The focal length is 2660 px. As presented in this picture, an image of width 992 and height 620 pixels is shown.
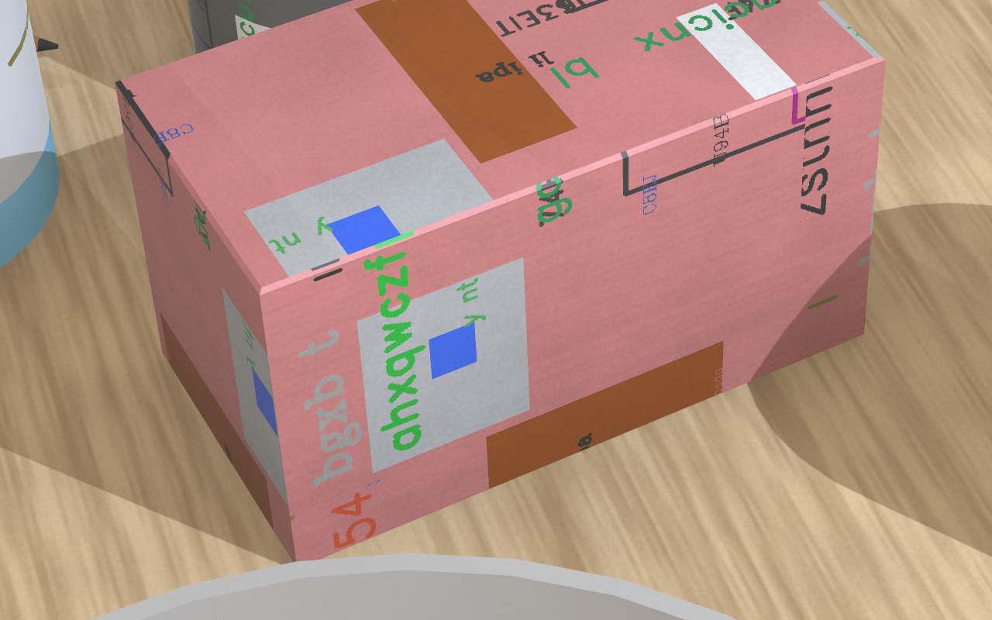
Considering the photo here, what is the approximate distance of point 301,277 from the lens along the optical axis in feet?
1.433

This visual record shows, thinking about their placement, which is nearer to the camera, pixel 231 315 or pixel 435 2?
pixel 231 315

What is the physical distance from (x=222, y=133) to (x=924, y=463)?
0.144 metres

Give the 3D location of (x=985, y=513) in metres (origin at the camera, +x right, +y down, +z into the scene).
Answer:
(0.089, 0.037, 0.486)

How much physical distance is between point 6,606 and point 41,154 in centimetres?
10.8

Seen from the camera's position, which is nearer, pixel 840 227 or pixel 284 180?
pixel 284 180

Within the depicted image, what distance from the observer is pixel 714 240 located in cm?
48.0

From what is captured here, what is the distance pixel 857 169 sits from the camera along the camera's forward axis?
1.598 feet

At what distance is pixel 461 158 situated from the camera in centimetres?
45.6

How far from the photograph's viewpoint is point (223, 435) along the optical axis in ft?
1.635

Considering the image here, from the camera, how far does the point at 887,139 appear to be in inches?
22.13

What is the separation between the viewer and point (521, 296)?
1.525 ft

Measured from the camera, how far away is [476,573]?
1.165 feet

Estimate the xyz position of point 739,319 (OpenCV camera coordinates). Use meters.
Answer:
(0.046, 0.002, 0.498)

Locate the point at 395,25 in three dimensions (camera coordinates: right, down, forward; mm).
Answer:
(-18, -52, 484)

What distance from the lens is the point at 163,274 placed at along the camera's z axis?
496 millimetres

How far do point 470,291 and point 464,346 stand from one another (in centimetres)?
1.3

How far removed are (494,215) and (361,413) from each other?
0.143 ft

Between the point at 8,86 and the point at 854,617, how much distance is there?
0.640 ft

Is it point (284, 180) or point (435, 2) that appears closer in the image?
point (284, 180)

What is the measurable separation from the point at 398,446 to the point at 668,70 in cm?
8.2
